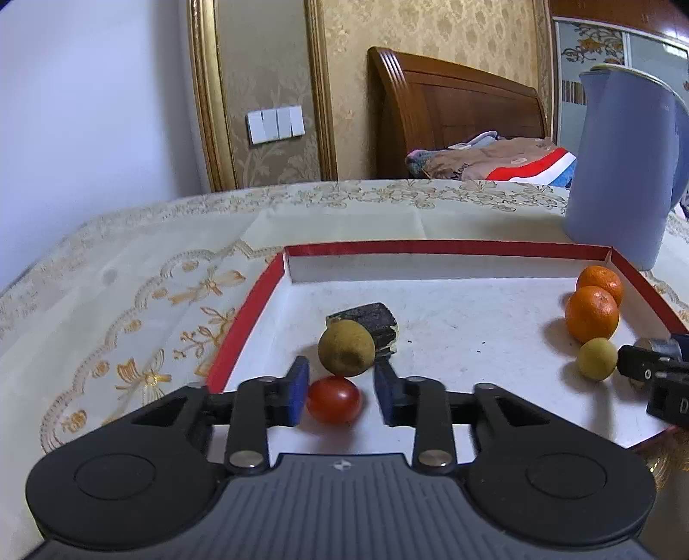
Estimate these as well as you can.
Distance of the cherry tomato seen at [333, 399] relative to the brown-green round fruit seen at [346, 347], in cm? Leave out the unit.
2.8
Can you tell how far the brown-green round fruit seen at [346, 347] is from the camera, in cm? Leave out the unit.
14.8
What depth does the camera see the cherry tomato seen at [333, 399] at, in cm? Leave out the unit.
15.1
If I drew a straight line from the surface at [566, 135] to the surface at [206, 133], how long would it be, in cm? Leave out the unit.
359.6
